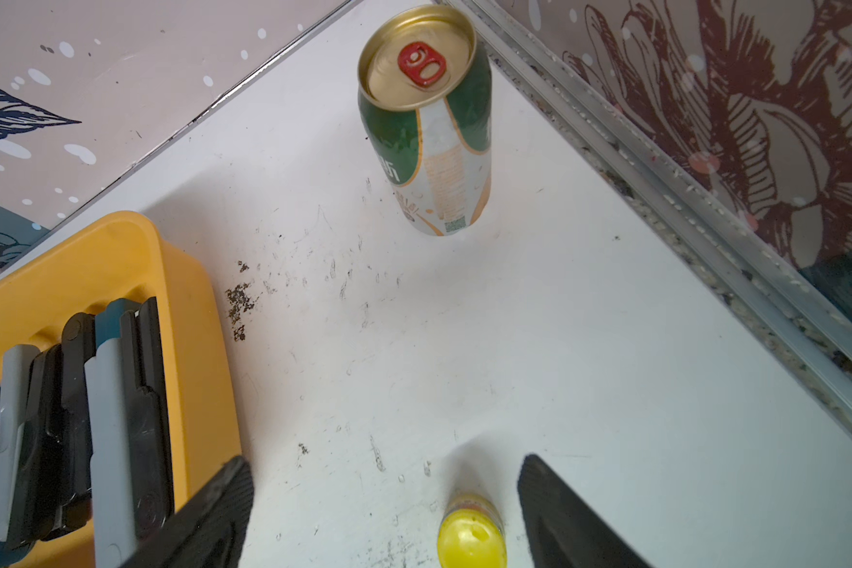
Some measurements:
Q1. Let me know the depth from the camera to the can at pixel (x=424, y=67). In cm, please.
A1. 14.3cm

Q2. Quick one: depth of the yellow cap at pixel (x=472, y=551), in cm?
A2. 15.7cm

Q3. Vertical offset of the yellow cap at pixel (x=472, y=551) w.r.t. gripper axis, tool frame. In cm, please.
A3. 8.9cm down

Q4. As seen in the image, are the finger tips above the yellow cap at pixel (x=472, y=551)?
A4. yes

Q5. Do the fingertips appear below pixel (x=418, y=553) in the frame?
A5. no

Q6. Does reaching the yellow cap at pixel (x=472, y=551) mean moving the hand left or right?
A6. right

